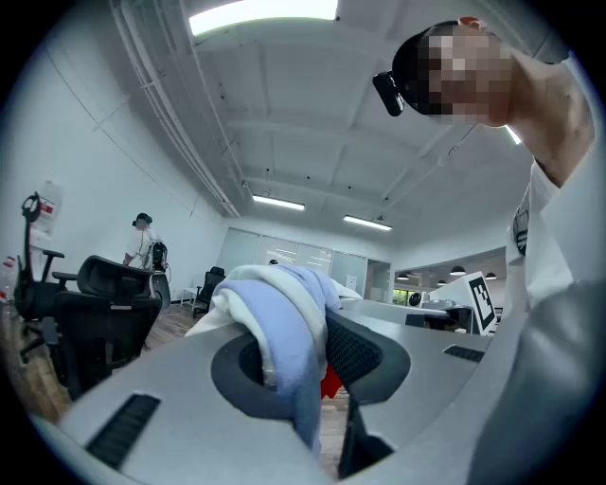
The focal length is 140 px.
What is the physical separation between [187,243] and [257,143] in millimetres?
2688

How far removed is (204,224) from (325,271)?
11.355ft

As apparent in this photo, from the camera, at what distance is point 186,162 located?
2.15 metres

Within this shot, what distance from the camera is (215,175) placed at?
2918 mm

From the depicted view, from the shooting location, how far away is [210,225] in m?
3.48

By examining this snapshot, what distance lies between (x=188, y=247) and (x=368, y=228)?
5057 mm

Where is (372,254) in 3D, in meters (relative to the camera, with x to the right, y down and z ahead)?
(2.116, 0.414, 4.201)

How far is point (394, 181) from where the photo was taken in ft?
8.98

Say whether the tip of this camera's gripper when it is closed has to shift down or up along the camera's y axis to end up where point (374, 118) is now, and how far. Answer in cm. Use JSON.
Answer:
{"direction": "up", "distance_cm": 199.7}

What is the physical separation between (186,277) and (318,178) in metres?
3.96

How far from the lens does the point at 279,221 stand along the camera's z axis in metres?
4.24

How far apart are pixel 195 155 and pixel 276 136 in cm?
151.4

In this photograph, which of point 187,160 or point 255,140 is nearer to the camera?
point 187,160

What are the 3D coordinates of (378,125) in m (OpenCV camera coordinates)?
(1.203, -1.893, 1.808)

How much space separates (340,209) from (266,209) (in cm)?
227.6

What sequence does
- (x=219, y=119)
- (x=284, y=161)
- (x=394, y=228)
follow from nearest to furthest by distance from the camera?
(x=219, y=119), (x=284, y=161), (x=394, y=228)

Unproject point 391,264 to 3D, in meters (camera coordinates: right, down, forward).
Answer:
(2.781, 0.760, 4.144)

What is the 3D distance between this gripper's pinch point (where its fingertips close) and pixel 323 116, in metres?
2.78

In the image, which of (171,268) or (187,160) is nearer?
(187,160)

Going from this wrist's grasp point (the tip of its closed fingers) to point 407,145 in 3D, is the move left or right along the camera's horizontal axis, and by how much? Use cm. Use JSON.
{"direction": "right", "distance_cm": 183.4}

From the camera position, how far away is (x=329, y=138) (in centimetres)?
216.9

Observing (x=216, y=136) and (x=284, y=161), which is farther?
(x=284, y=161)

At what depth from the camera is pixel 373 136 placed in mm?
2029

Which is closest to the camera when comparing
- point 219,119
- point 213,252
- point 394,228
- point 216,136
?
point 219,119

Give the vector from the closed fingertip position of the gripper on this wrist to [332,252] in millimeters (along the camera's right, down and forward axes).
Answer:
(817, 280, 4015)

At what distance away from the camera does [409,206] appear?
349.6 cm

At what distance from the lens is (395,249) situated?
4304 millimetres
